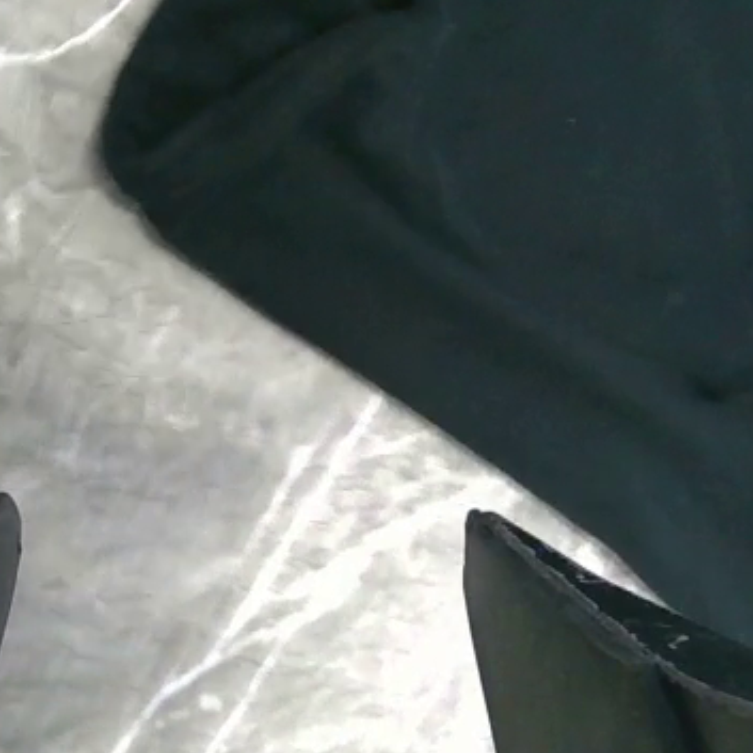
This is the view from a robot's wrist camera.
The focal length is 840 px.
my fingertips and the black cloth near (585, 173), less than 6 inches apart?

no

